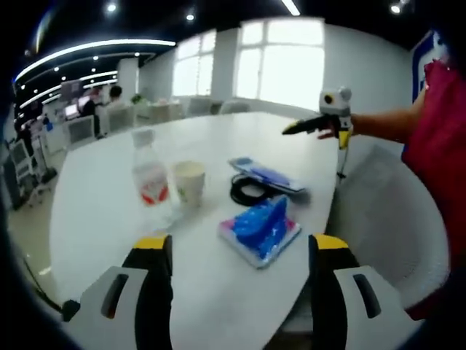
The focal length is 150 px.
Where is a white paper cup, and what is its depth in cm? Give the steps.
Location: (190, 173)
Edge pixels: (189, 161), (189, 207)
Size in the image = 207 - 161 = 46 px
True size ≈ 9.5 cm
Distance from the camera = focal length · true size / size in the image = 150 · 9.5 / 46 = 31.0 cm
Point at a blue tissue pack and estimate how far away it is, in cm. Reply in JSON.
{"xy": [259, 233], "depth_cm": 23.0}
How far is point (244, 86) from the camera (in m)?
2.713
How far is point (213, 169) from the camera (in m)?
0.466
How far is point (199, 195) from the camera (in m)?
0.300
